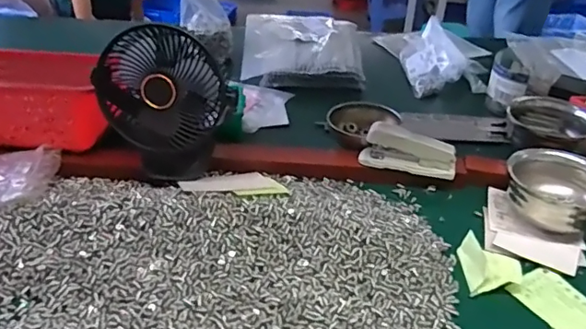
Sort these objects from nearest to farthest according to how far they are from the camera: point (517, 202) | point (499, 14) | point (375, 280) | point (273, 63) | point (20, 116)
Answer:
point (375, 280) < point (517, 202) < point (20, 116) < point (273, 63) < point (499, 14)

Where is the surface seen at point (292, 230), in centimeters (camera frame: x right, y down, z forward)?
(0.0, 7.3, 58.4)

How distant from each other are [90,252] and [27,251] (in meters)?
0.066

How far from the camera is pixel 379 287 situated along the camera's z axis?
54.5 cm

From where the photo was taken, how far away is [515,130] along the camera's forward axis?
0.763 metres

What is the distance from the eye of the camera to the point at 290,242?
1.891 ft

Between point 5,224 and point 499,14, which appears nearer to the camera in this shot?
point 5,224

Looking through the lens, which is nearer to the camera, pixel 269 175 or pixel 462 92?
pixel 269 175

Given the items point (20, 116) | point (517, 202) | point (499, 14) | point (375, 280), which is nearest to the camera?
point (375, 280)

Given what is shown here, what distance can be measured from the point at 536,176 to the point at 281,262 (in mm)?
338

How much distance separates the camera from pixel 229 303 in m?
0.518

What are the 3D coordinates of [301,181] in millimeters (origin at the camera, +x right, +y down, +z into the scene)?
(12, 22, 713)

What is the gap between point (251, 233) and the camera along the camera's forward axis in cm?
58.4

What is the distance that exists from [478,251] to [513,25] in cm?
169.2

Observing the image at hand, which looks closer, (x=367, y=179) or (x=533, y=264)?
(x=533, y=264)

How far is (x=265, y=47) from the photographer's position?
1011mm

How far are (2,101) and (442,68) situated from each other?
70.4 cm

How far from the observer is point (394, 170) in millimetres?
702

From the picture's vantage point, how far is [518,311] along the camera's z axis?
0.530 metres

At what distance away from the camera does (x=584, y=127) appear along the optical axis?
74.9 cm

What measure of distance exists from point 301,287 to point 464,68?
597 millimetres

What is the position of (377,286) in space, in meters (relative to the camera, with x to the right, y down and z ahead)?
(0.087, 0.126, 0.547)

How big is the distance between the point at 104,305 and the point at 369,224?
0.938 feet
